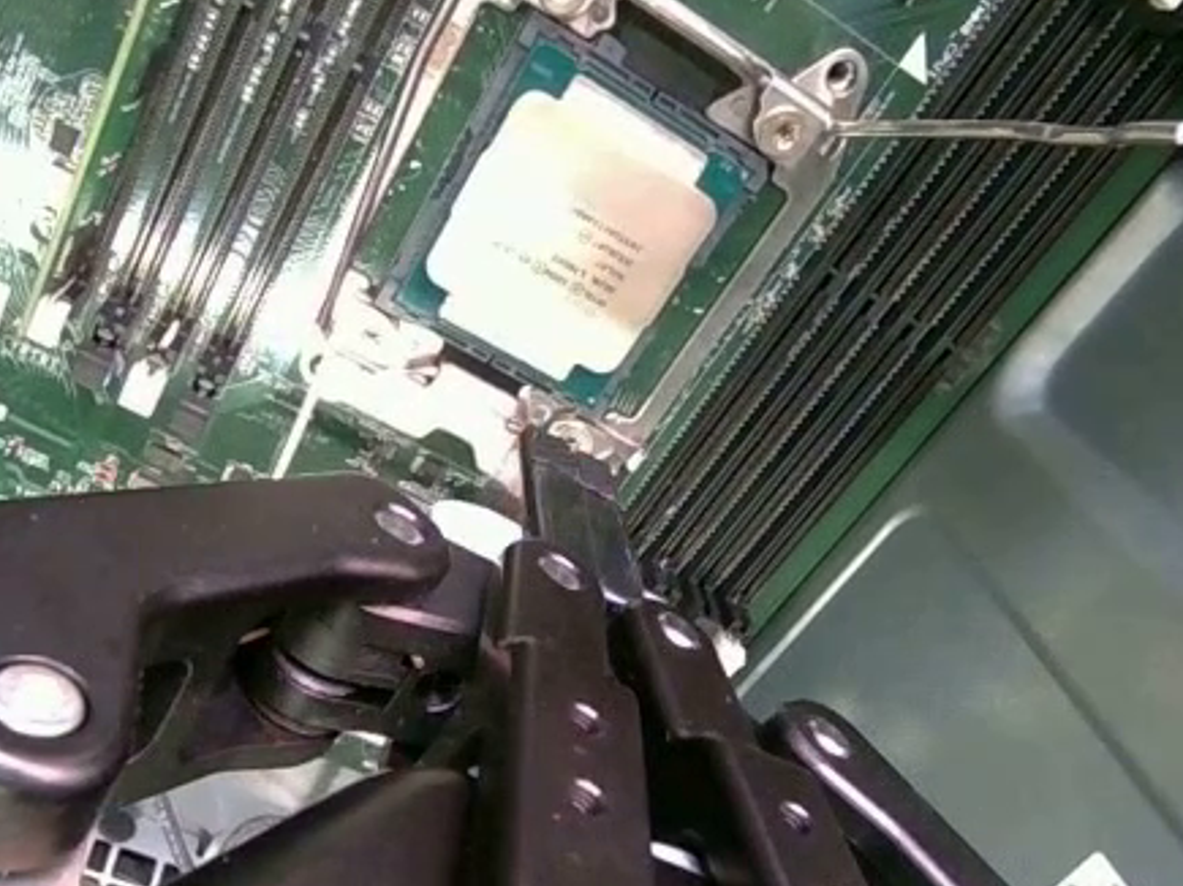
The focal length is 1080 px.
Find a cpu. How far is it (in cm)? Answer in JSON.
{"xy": [586, 224], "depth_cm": 19.4}
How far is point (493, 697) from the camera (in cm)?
9.9
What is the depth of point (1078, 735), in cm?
16.7
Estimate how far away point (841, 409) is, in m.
0.222
